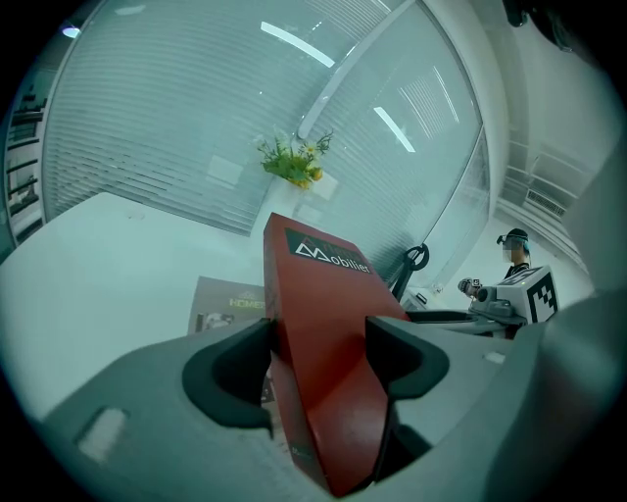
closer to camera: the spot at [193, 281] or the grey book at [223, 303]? The grey book at [223, 303].
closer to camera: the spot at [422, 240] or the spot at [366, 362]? The spot at [366, 362].
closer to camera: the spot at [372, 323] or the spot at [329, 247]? The spot at [372, 323].
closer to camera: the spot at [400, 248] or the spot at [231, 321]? The spot at [231, 321].
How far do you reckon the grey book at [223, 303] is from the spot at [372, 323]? Around 8.8 in.
